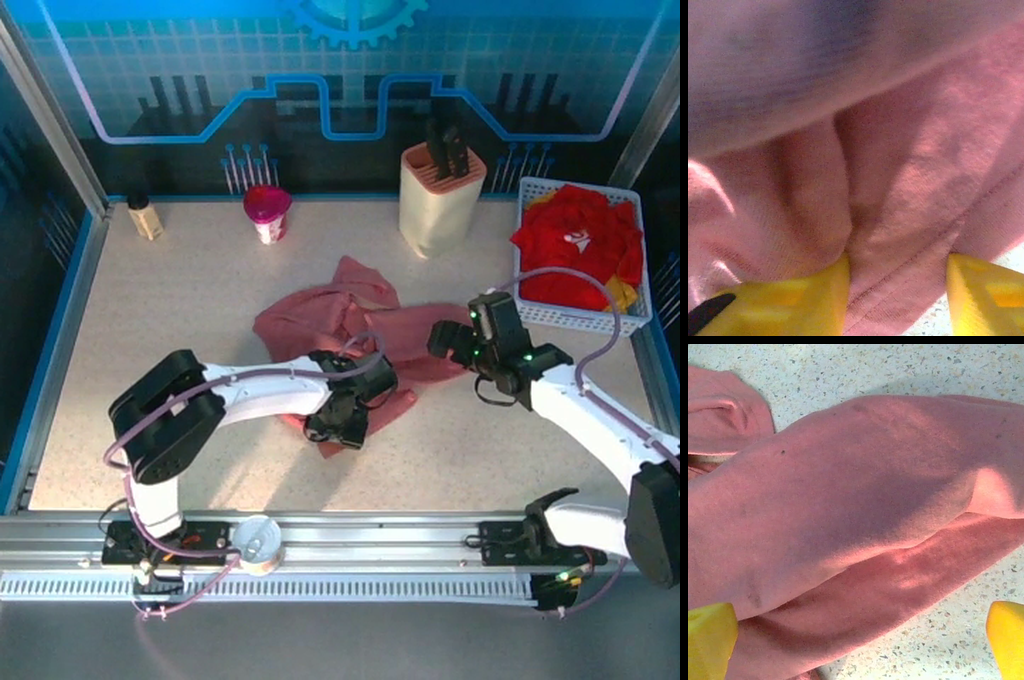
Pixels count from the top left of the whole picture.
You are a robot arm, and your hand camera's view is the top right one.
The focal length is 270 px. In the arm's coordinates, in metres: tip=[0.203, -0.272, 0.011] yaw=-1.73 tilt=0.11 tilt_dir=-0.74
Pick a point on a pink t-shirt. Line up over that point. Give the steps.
Pink t-shirt: pixel (949, 154)
Going straight down, the gripper lands at: (896, 267)
Gap right in the image ≈ 0.016 m
Gap up in the image ≈ 0.040 m
Image right, in the arm's axes = (cos(yaw), sin(yaw)) = (cos(-1.73), sin(-1.73)) = (-0.159, -0.987)
Image up, in the arm's axes = (-sin(yaw), cos(yaw)) = (0.987, -0.159)
Move = gap right × image right + gap up × image up = 0.016 × (-0.159, -0.987) + 0.040 × (0.987, -0.159) = (0.037, -0.022) m
Target = tip + move = (0.203, -0.272) + (0.037, -0.022) = (0.240, -0.294) m
Length of the move = √(0.037² + (-0.022)²) = 0.043 m
Lined up before the move (within 0.02 m)? 0.043 ≥ 0.02, so no
